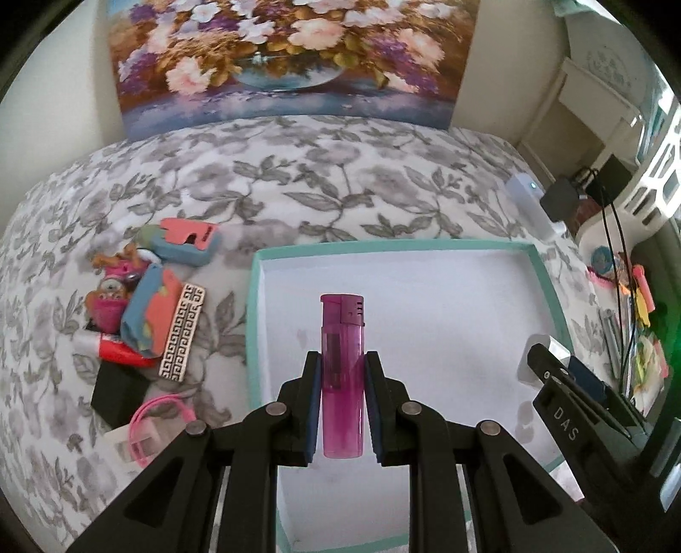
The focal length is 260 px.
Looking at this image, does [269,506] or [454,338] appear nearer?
[269,506]

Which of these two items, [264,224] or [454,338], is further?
[264,224]

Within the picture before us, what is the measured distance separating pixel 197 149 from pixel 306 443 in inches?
15.14

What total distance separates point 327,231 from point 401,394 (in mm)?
187

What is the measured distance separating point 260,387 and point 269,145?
297 millimetres

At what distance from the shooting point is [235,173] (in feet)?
0.888

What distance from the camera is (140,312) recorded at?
5.65 inches

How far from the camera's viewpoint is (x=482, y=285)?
23.2 cm

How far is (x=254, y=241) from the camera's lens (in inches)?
9.08

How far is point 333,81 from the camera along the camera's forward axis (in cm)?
30.1

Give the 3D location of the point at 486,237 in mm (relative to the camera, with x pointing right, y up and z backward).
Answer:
(172, 64, -268)

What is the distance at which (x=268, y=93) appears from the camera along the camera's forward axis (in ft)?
1.007

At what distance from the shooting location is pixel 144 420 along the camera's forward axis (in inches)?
5.90

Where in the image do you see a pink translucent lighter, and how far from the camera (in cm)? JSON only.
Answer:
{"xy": [341, 365], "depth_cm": 11.0}

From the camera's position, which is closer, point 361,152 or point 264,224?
point 264,224

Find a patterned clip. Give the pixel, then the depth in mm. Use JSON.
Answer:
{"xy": [182, 335], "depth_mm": 172}

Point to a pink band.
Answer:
(149, 420)

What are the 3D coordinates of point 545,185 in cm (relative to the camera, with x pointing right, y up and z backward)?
(43.7, 22.7, -39.2)

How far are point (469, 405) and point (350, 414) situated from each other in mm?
130

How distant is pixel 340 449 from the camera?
109 mm
